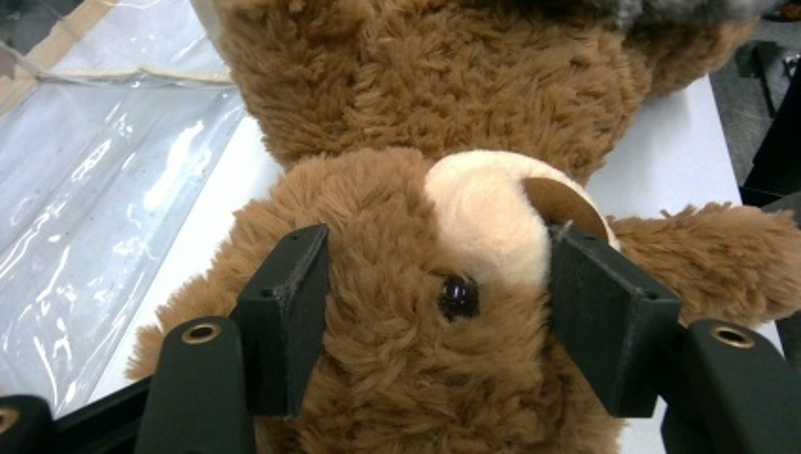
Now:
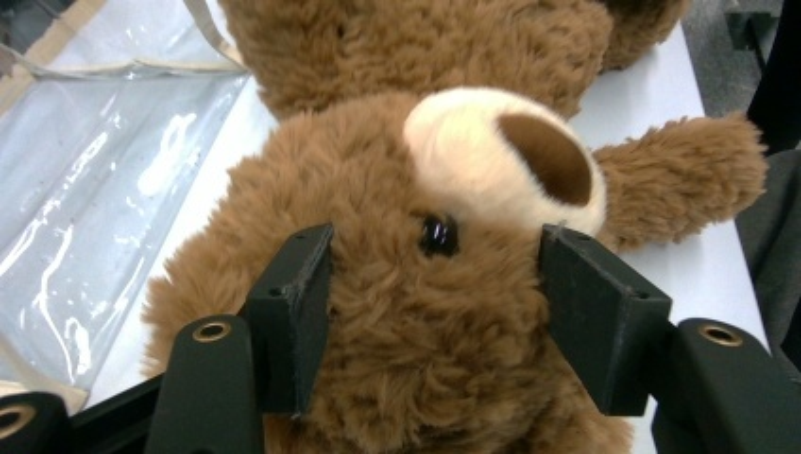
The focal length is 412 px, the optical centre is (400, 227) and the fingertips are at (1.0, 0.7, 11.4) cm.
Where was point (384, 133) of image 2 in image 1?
[406, 186]
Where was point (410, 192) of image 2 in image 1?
[431, 250]
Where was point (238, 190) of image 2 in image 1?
[246, 235]
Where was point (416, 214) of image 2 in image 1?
[437, 273]
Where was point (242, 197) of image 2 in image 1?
[251, 244]
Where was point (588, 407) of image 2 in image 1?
out of view
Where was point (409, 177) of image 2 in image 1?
[431, 235]
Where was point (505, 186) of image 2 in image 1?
[529, 249]
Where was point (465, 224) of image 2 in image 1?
[487, 285]
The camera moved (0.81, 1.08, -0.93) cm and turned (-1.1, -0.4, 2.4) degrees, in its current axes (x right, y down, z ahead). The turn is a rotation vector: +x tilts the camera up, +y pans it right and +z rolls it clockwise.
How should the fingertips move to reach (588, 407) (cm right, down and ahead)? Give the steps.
In image 1: out of view, so can't triangulate
Depth: about 10.3 cm
Right of the camera = (x - centre x) * depth / focal length = (588 - 400) * 10.3 / 412 = 4.7 cm
Down from the camera = (y - centre y) * depth / focal length = (407 - 227) * 10.3 / 412 = 4.5 cm
Offset = (right, down, depth) - fingertips = (4.7, 4.5, 10.3) - (1.0, 0.7, 11.4) = (3.7, 3.8, -1.1) cm
Would the fingertips close on that exact spot? no
